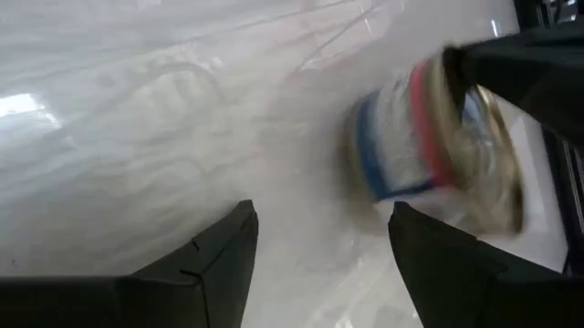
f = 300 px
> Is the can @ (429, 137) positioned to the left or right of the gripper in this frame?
Right
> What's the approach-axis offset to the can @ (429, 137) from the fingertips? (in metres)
0.020 metres
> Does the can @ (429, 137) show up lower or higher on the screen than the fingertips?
Higher
